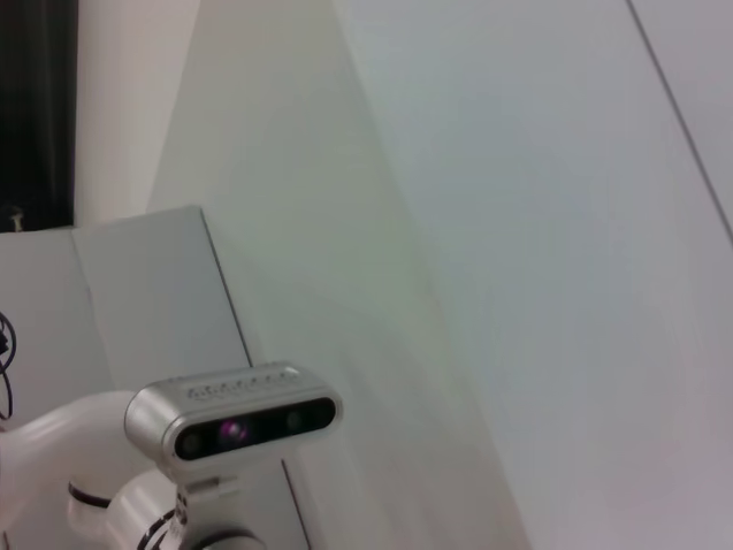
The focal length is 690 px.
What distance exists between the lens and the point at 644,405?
22.07 inches

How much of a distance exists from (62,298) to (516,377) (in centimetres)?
94.7

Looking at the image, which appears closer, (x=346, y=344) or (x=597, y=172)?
(x=597, y=172)

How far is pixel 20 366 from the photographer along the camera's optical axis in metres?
1.25

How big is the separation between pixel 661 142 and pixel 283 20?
2.240 feet

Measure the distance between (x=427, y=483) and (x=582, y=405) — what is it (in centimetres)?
38.0

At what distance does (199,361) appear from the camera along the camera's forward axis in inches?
54.16

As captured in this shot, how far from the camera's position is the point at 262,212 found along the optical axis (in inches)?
47.87

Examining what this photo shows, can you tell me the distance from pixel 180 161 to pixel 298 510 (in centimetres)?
79.0

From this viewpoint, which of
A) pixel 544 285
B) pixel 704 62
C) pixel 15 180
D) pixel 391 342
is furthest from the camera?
pixel 15 180

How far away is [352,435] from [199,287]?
506 mm

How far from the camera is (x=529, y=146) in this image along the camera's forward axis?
1.933ft

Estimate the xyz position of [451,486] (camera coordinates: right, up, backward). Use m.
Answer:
(0.109, -0.271, -0.895)

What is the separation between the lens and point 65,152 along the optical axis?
2.83 metres

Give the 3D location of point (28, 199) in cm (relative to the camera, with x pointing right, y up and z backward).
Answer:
(-145.0, 32.3, -303.3)

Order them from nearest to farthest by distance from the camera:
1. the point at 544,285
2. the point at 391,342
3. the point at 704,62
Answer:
the point at 704,62
the point at 544,285
the point at 391,342

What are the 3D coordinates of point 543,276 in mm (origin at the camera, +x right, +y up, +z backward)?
(157, -2, -615)

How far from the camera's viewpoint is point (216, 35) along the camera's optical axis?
1.25 m

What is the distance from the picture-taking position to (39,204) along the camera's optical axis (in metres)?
3.07

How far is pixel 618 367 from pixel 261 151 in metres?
0.77

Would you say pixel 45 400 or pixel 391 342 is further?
pixel 45 400

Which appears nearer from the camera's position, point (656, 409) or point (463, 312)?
point (656, 409)

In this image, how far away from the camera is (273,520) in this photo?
1.39 meters
